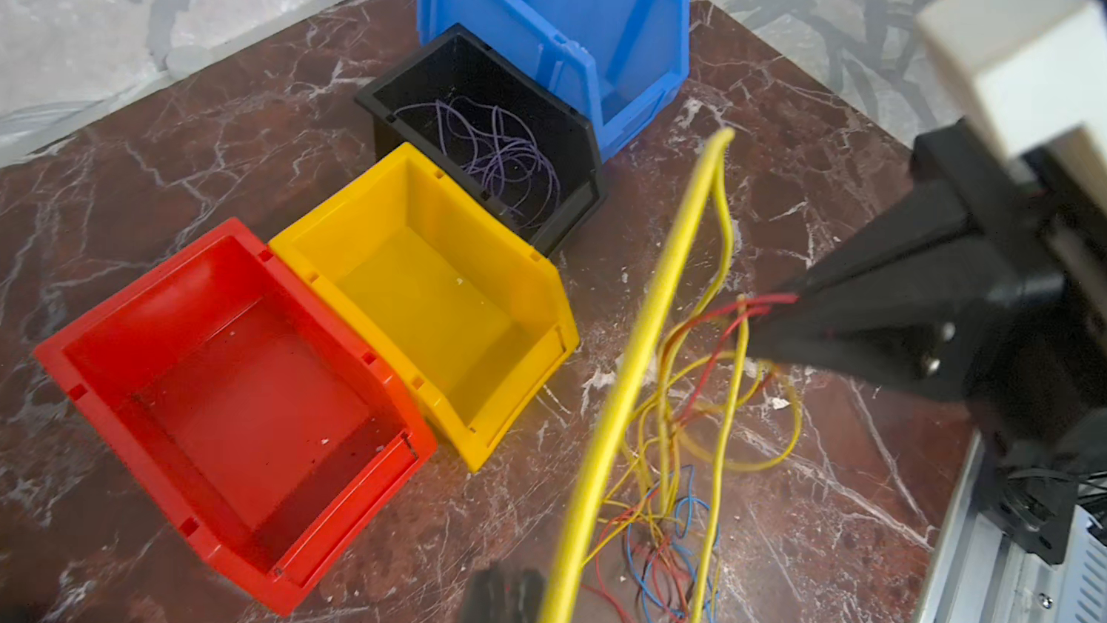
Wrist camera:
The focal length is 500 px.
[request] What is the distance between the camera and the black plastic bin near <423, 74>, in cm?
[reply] 40.9 cm.
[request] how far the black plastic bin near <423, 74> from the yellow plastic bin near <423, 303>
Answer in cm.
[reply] 17.7 cm.
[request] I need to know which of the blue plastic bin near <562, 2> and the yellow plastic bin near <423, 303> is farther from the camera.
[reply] The blue plastic bin.
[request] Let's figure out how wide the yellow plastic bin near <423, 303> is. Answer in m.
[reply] 0.118 m.
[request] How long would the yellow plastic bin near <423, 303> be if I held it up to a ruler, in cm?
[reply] 18.1 cm.
